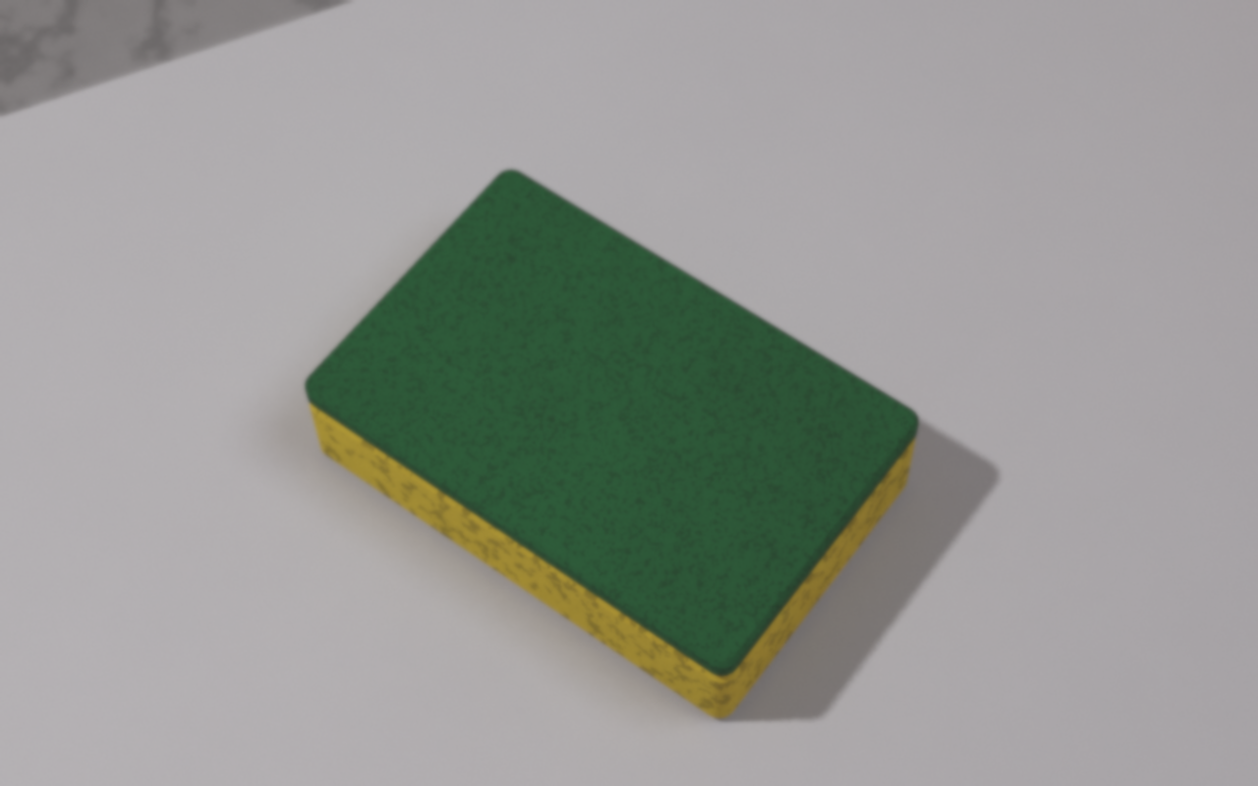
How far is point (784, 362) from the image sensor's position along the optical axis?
476 mm

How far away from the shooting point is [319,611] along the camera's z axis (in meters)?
0.48

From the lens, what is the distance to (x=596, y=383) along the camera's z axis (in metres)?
0.47

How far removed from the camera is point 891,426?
1.535 ft

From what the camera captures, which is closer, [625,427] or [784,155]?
[625,427]

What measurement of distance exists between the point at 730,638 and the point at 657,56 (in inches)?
6.80

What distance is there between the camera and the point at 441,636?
18.77 inches

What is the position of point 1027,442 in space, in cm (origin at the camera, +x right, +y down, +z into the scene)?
(8.9, 1.1, 49.9)

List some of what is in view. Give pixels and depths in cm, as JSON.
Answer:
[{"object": "sponge", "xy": [614, 437], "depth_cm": 46.7}]

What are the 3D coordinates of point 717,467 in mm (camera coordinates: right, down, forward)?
(18, 15, 464)

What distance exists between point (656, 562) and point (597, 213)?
0.363 ft

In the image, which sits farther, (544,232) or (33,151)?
(33,151)

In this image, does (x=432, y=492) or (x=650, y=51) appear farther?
(x=650, y=51)

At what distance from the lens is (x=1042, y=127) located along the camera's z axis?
0.54 meters

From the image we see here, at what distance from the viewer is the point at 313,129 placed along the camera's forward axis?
0.55m

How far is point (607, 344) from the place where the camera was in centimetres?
47.9

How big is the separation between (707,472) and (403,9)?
16.8 centimetres

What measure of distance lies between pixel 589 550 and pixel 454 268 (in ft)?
0.25
